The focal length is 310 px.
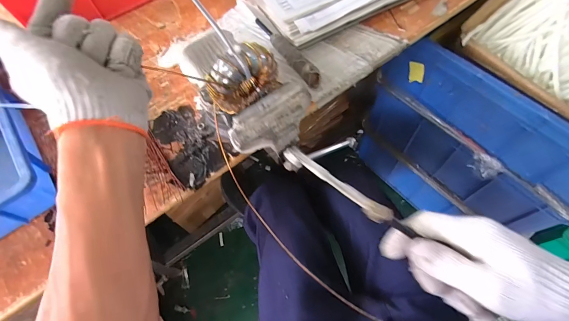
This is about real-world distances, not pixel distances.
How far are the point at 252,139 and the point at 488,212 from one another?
836 millimetres

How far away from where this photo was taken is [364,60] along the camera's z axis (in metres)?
0.539

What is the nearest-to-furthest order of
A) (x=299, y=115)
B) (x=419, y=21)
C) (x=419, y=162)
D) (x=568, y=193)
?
(x=299, y=115) → (x=419, y=21) → (x=568, y=193) → (x=419, y=162)

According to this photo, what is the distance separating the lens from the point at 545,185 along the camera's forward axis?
0.675m

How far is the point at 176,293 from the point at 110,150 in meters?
1.022

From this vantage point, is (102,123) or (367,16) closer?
(102,123)

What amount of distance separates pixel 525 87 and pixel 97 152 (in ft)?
2.364

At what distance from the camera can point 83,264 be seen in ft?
0.721

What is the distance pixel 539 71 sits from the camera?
2.088 ft

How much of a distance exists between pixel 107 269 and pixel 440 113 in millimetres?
794

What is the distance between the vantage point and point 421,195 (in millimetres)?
1112

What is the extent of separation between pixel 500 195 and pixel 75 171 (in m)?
0.930

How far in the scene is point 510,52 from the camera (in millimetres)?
657

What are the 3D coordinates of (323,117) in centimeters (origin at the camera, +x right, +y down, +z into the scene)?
(13.8, -15.1, 108.8)

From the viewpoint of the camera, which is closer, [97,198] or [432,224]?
[97,198]

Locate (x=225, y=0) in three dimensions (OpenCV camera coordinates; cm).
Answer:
(-12.1, -32.5, 62.8)

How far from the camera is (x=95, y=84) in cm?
23.2

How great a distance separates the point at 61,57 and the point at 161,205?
26.1cm

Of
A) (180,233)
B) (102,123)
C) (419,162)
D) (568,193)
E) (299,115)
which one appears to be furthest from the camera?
(180,233)

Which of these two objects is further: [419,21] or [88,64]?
[419,21]

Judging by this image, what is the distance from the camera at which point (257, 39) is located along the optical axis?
570mm

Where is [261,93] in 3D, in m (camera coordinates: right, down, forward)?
(-0.027, -0.077, 0.356)

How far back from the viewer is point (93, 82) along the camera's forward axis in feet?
0.759
